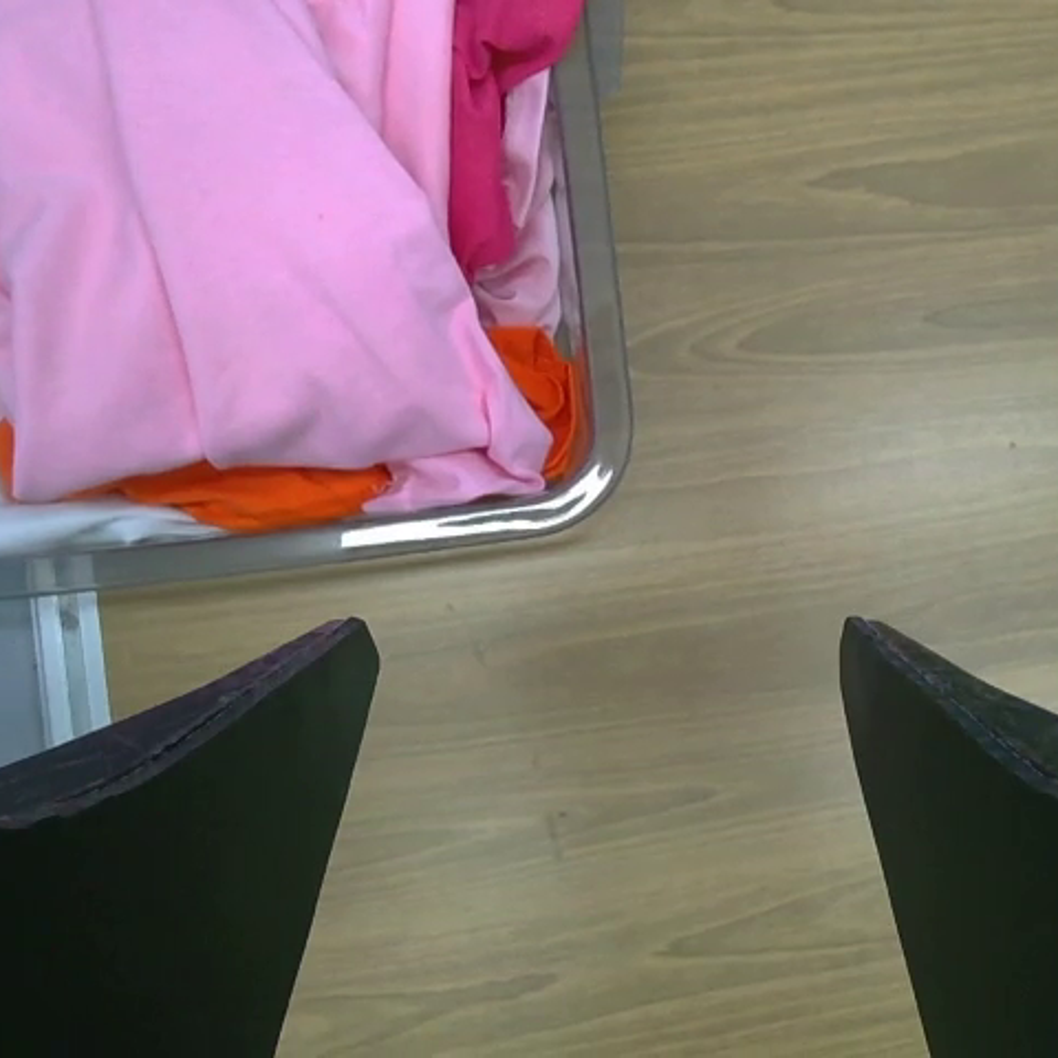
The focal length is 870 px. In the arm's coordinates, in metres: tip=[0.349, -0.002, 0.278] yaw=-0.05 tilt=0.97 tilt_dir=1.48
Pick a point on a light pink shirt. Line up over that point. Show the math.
Light pink shirt: pixel (214, 243)
Where the gripper would land: (594, 619)
Gap right in the picture: about -0.129 m
Gap up in the picture: about 0.129 m
Picture right, in the arm's axes = (cos(yaw), sin(yaw)) = (cos(-0.05), sin(-0.05)) = (0.999, -0.050)
Picture up, in the arm's axes = (-sin(yaw), cos(yaw)) = (0.050, 0.999)
Move = gap right * picture right + gap up * picture up = -0.129 * (0.999, -0.050) + 0.129 * (0.050, 0.999) = (-0.122, 0.135) m
Target = tip + move = (0.349, -0.002) + (-0.122, 0.135) = (0.227, 0.133) m
Distance to move = sqrt((-0.122)^2 + 0.135^2) = 0.182 m
Lined up already (within 0.02 m)? 0.182 >= 0.02, so no
